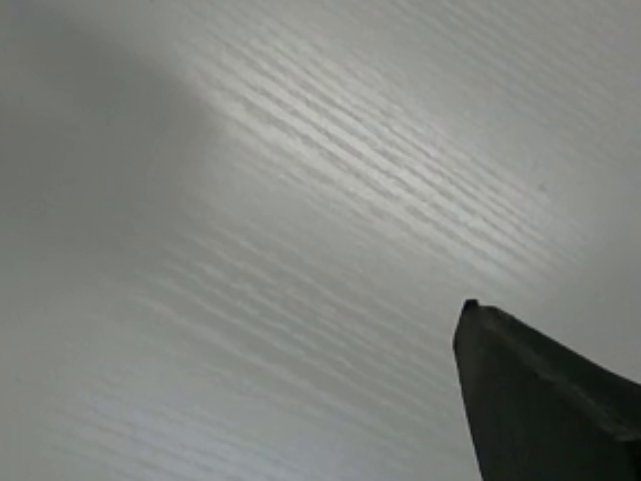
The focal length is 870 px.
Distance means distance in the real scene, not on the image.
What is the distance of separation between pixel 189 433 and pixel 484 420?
0.482 feet

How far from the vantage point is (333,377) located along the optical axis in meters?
0.272

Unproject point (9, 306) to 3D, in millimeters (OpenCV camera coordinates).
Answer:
(-86, 18, 234)

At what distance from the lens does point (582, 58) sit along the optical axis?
10.38 inches

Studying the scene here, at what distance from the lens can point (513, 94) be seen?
260 mm

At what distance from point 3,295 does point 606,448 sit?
0.184 m

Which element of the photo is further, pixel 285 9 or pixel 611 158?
pixel 611 158

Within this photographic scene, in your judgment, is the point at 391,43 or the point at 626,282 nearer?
the point at 391,43

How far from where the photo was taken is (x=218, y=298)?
252 millimetres

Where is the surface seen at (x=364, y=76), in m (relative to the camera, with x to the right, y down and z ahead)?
(0.012, -0.046, 0.245)

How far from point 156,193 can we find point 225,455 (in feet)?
0.285

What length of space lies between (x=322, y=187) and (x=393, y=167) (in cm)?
2.2

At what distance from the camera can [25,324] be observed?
0.237 m

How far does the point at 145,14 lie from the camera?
0.727 feet

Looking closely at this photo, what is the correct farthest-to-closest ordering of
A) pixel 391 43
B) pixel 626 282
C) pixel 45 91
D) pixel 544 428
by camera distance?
pixel 626 282, pixel 391 43, pixel 45 91, pixel 544 428

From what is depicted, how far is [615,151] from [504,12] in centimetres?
6.0

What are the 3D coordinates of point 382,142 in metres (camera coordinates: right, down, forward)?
(0.018, -0.028, 0.252)

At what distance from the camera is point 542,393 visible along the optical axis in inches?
4.22

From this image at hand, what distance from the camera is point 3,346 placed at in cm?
23.7

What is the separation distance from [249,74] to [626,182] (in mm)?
127

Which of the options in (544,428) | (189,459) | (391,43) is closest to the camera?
(544,428)

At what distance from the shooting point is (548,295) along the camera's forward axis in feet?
0.939
